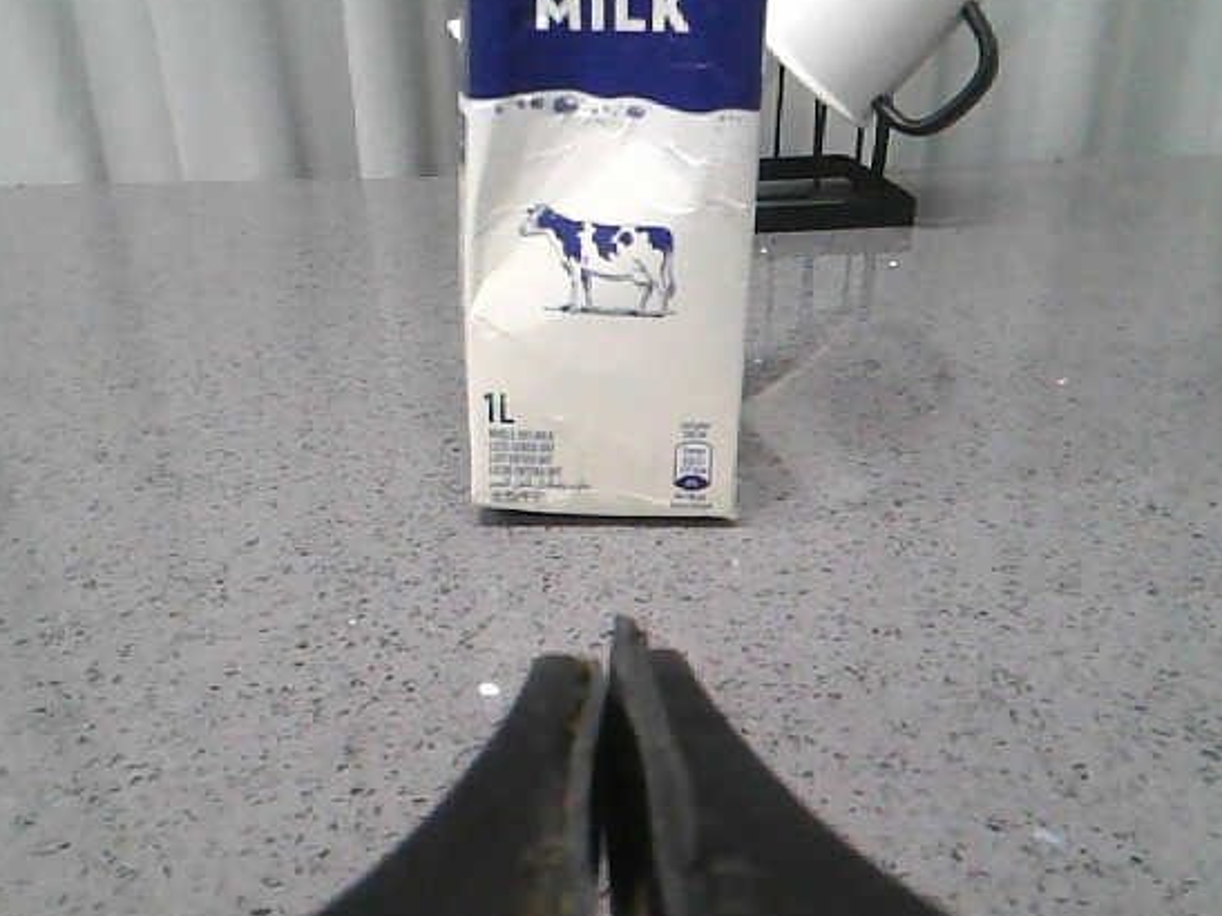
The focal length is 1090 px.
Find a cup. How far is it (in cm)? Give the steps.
Location: (854, 41)
Opposite edges: (783, 60), (997, 60)
Size in pixels = 997 - 783 = 214 px
True size ≈ 10.3 cm
Distance = focal length · true size / size in pixels = 1090 · 10.3 / 214 = 52.5 cm
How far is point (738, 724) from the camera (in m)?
0.23
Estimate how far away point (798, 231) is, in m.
0.59
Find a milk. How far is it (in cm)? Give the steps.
Location: (611, 101)
Opposite edges: (464, 244), (749, 252)
Size in pixels = √((749 - 464)² + (252 - 244)²) = 285 px
True size ≈ 7.0 cm
Distance = focal length · true size / size in pixels = 1090 · 7.0 / 285 = 26.8 cm
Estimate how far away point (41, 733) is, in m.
0.23
